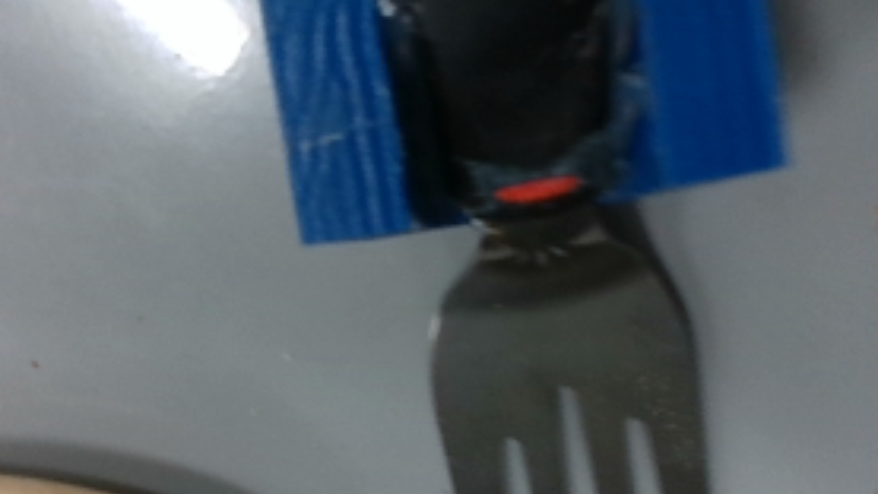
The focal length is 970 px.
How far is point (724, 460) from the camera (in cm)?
16.7
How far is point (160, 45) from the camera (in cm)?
14.2
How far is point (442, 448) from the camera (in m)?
0.167
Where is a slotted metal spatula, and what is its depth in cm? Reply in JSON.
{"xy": [568, 391], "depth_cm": 15.9}
